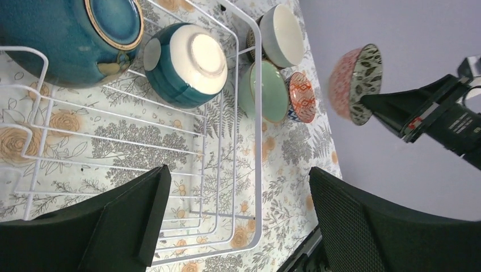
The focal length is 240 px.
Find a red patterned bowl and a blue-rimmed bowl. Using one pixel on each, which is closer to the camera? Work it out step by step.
Red patterned bowl: at (356, 76), depth ≈ 35.9 cm
Blue-rimmed bowl: at (184, 56), depth ≈ 28.8 cm
Compare the depths: 28.8 < 35.9
Closer: blue-rimmed bowl
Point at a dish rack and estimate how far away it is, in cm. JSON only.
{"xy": [50, 98], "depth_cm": 23.2}
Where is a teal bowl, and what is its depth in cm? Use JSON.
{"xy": [274, 90], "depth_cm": 49.1}
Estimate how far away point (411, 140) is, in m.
0.37
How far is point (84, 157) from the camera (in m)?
0.27
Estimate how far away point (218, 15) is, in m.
0.47
